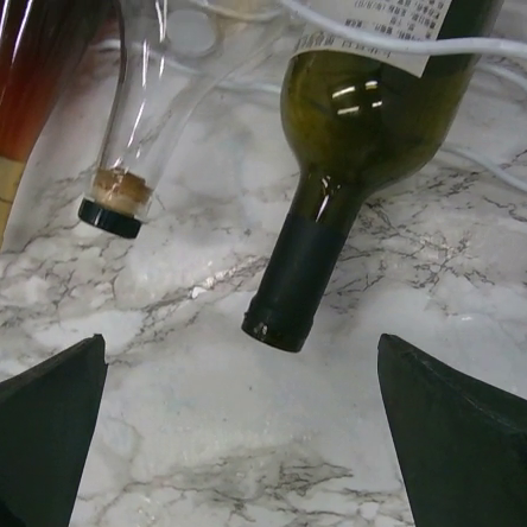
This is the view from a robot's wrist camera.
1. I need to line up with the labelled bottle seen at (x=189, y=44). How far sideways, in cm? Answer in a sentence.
The sideways correction needed to align the end effector with the labelled bottle seen at (x=189, y=44) is 3.1 centimeters to the left.
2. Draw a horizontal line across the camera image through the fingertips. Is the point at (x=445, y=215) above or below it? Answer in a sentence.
The point at (x=445, y=215) appears above the fingertips in the camera image.
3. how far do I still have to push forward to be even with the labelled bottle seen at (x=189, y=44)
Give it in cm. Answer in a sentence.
The fingertips would come level with the labelled bottle seen at (x=189, y=44) after a forward move of 18.7 centimeters.
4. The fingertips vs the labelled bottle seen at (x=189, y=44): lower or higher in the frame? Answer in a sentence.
The fingertips are lower in the frame.
